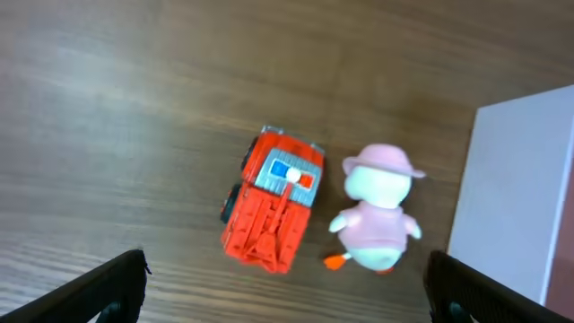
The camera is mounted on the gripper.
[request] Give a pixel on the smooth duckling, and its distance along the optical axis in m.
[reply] <374, 215>, 0.230 m
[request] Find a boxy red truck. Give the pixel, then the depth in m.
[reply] <273, 213>, 0.187 m
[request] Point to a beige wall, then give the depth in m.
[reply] No beige wall in this image
